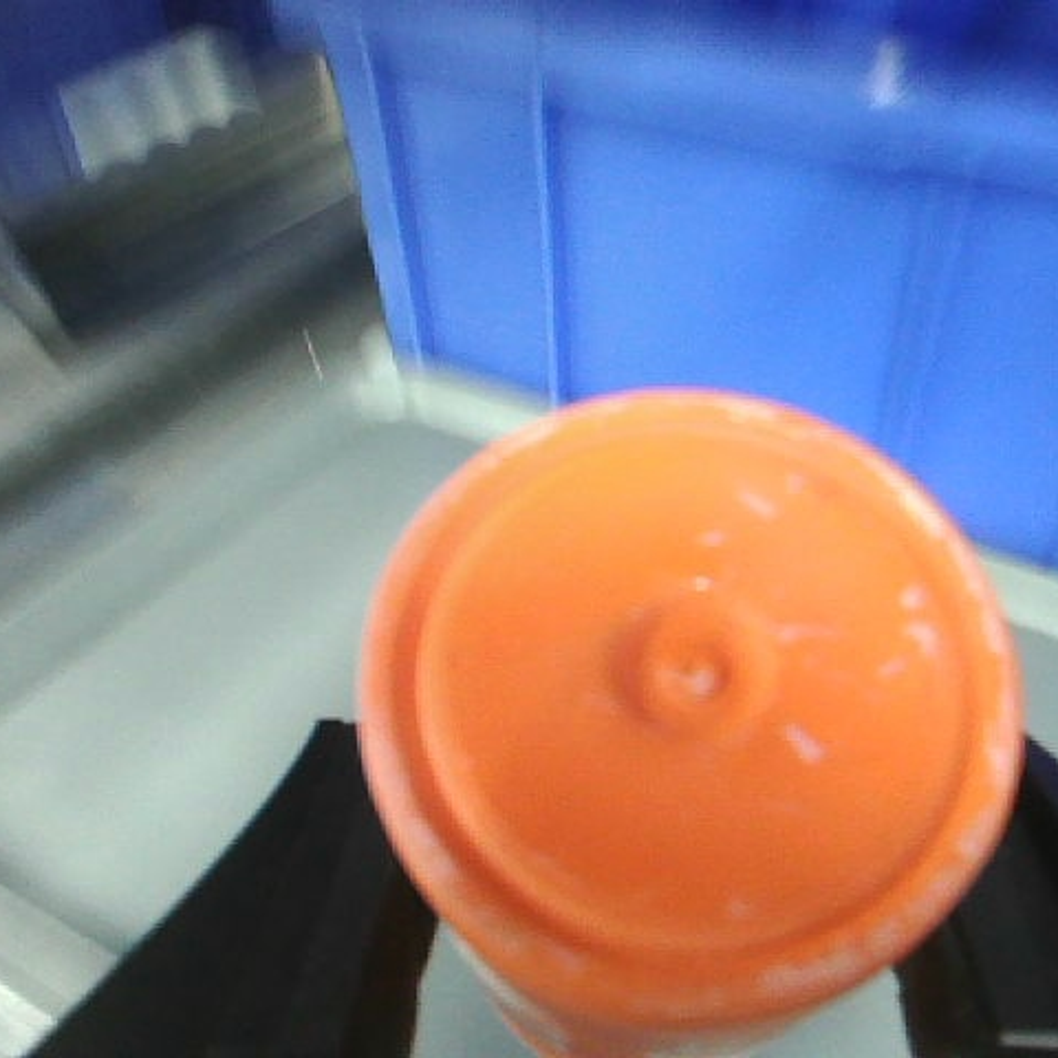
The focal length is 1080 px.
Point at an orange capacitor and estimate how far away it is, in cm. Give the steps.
Location: (686, 708)
Edge pixels: (506, 436), (869, 981)
Apparent size = √((869 - 506)² + (981 - 436)²) = 655 px
Actual size ≈ 5.0 cm
Depth = focal length · actual size / apparent size = 1080 · 5.0 / 655 = 8.2 cm
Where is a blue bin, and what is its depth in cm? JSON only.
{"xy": [862, 309], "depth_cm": 35.7}
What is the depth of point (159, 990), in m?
0.07
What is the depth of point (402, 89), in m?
0.38
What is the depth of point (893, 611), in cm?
8.5
